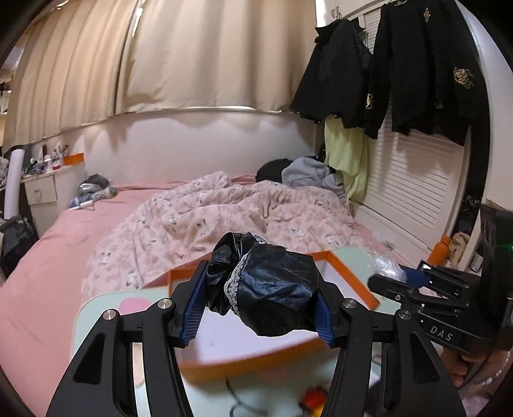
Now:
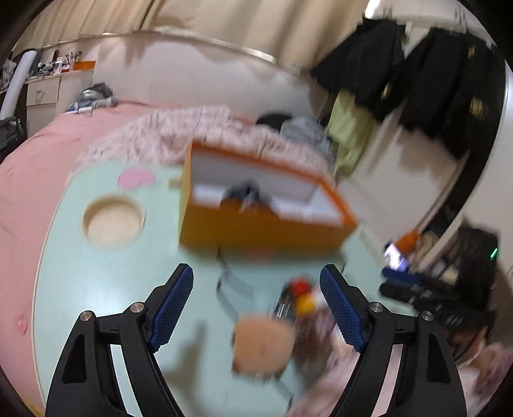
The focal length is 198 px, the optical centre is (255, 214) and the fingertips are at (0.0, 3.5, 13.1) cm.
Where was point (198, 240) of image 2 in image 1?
[206, 379]
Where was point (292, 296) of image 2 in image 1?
[308, 409]
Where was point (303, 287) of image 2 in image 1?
[320, 395]
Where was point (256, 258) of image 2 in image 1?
[269, 376]
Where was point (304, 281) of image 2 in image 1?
[321, 389]
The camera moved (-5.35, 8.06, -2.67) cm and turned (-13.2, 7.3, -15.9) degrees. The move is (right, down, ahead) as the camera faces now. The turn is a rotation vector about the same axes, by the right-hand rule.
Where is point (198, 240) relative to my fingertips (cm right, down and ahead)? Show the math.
Match in image 1: (206, 379)
Lens distortion: too large to triangulate
Depth by eye ≈ 19.2 cm
Right of the camera ≈ -5.7 cm
Down from the camera ≈ 2.6 cm
Offset = (right, down, depth) − fingertips = (-5.7, 2.6, 19.2) − (0.0, 3.5, 13.1) = (-5.7, -0.9, 6.1) cm
Between the fingers? no
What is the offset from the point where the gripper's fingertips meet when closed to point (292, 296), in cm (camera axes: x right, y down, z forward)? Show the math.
Match in image 1: (308, 409)
Lens distortion: significant, but it mostly cancels in the depth
Corrected for the turn = (308, 409) rotated by (13.2, -7.3, 15.9) degrees = (236, 336)
Shift in x = 236 − 292 = -56 px
Pixels from centre = 236 − 255 = -19 px
Depth = (focal length × move right − pixels from centre × move ahead) ÷ shift = (198 × (-5.35) − (-19) × (-2.67)) ÷ (-56) = (-1059.3 − 50.73) ÷ (-56) = -1110.03 ÷ (-56) = 19.8 cm
Right of the camera ≈ 4.1 cm
Down from the camera ≈ 8.8 cm
Offset = (right, down, depth) − fingertips = (4.1, 8.8, 19.8) − (0.0, 3.5, 13.1) = (4.1, 5.3, 6.7) cm
Between the fingers? no
